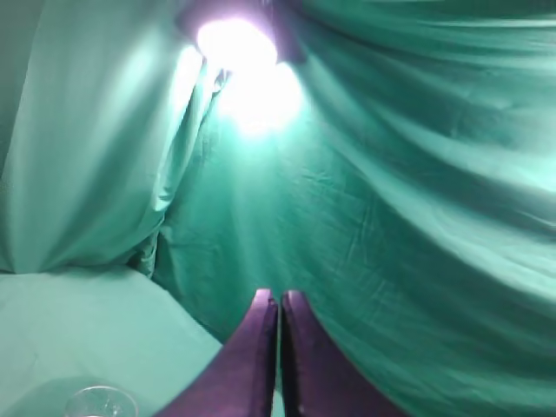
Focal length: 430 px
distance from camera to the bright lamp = 36 inches
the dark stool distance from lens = no dark stool in this image
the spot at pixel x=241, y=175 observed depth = 39 inches
